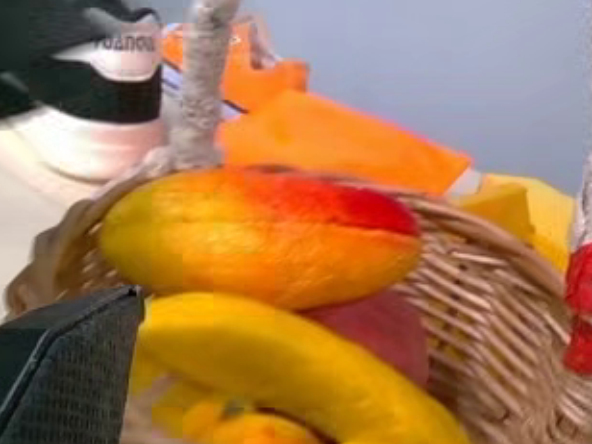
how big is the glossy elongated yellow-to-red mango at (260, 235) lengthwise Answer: Estimated 0.115 metres.
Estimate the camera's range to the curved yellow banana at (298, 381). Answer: Roughly 0.257 metres.
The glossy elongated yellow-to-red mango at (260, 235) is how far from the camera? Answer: I'd estimate 0.254 metres.
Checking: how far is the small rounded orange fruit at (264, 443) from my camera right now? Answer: About 0.236 metres.
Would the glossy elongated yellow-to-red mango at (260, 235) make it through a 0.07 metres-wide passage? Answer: Yes
